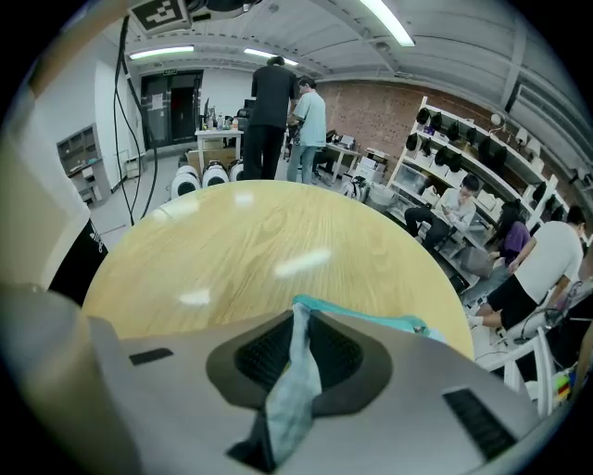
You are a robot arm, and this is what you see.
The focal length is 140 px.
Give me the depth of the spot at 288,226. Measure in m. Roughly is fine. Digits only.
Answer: 0.23
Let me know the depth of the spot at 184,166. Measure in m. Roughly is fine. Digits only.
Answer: 1.19
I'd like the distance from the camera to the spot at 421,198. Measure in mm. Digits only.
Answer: 1605
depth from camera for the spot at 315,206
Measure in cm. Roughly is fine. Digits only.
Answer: 29
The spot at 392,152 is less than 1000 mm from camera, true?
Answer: no
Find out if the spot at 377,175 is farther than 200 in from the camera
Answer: no
